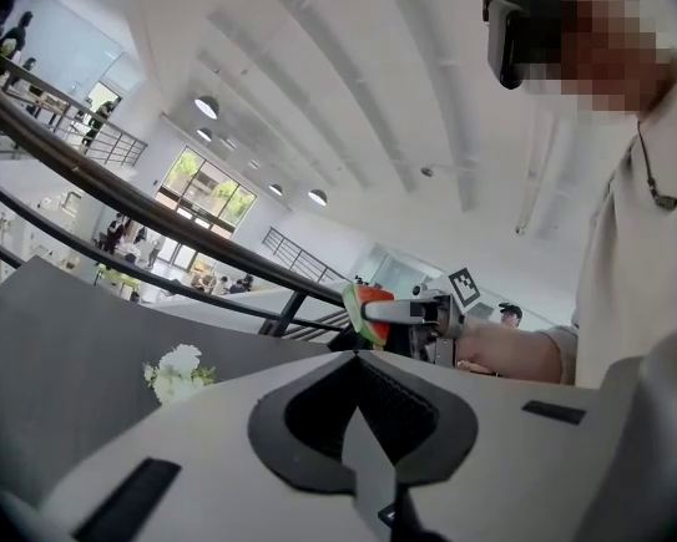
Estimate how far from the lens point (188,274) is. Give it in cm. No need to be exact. Around 538 centimeters.
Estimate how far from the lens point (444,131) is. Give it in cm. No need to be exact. Around 187 centimeters.
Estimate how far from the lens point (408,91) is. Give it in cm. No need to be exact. Around 184 centimeters.
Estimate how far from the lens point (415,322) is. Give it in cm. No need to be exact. Around 22 centimeters.
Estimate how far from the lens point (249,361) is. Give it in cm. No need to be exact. Around 54 centimeters.
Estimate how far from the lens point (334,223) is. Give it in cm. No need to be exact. Around 549 centimeters.
